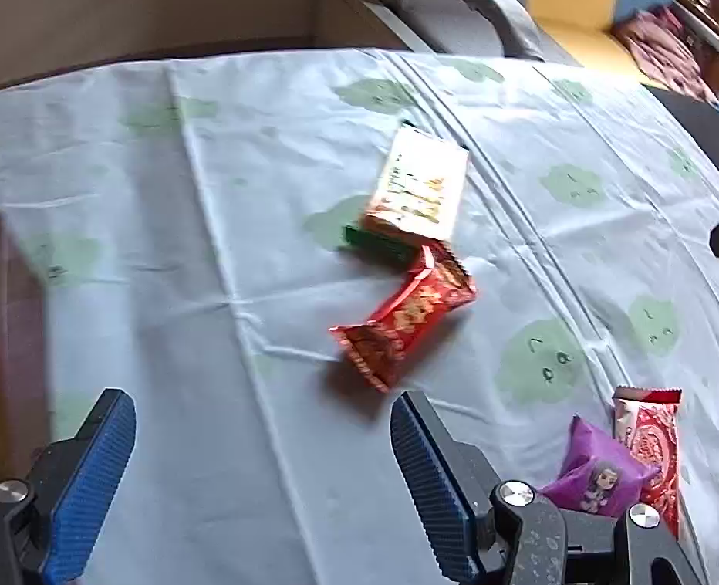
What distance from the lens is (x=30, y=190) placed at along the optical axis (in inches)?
8.87

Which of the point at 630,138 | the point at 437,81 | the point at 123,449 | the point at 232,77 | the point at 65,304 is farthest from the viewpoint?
the point at 630,138

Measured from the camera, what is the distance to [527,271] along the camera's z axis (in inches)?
10.63

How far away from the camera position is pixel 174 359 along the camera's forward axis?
195 mm

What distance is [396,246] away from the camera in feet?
0.804

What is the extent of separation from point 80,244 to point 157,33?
3.650 feet

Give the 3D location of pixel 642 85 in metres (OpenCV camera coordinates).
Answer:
(0.392, -0.260, 0.507)

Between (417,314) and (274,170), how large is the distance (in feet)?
0.406

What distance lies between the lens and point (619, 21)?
3.692 ft

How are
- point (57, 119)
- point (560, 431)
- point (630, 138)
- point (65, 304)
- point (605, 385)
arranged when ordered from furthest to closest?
1. point (630, 138)
2. point (57, 119)
3. point (605, 385)
4. point (560, 431)
5. point (65, 304)

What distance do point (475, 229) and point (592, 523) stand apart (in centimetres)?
22.0

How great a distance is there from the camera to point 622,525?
0.072 m

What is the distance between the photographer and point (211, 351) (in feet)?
0.657

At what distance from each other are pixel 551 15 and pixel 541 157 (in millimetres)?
1012

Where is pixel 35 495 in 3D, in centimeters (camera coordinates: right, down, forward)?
(-5.4, 3.7, 6.3)

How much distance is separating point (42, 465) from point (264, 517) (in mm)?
112

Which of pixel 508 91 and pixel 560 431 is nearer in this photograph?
pixel 560 431

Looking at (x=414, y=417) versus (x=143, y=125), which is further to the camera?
(x=143, y=125)

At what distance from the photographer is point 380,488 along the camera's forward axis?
184mm

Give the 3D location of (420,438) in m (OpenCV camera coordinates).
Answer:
(0.014, 0.031, 0.099)

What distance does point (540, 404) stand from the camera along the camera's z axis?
0.732 feet

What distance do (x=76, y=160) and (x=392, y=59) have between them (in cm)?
26.8
